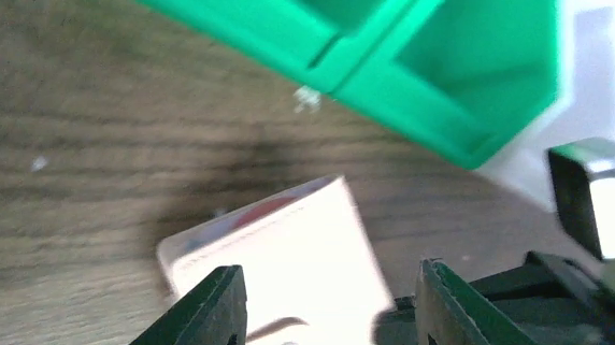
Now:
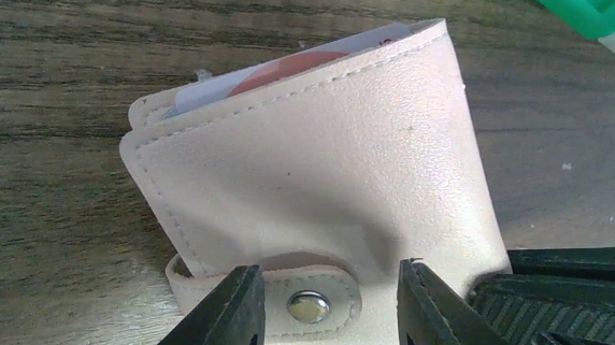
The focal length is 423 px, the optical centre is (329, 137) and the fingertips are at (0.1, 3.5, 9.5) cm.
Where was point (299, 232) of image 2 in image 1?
[279, 306]
